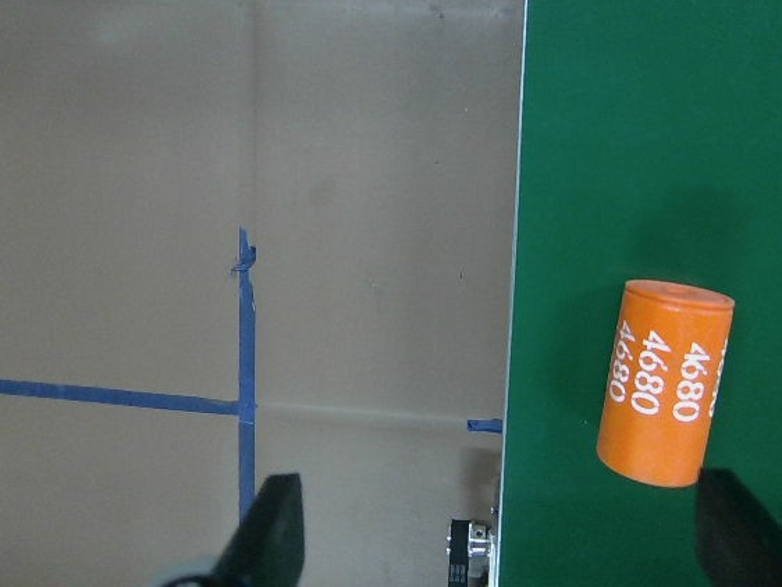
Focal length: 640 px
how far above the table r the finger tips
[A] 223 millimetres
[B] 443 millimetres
A
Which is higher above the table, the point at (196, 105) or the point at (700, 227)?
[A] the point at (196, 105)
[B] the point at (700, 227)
B
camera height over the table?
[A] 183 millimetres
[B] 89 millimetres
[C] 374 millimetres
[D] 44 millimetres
C
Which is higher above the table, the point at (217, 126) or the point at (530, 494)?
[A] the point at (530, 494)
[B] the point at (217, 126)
A
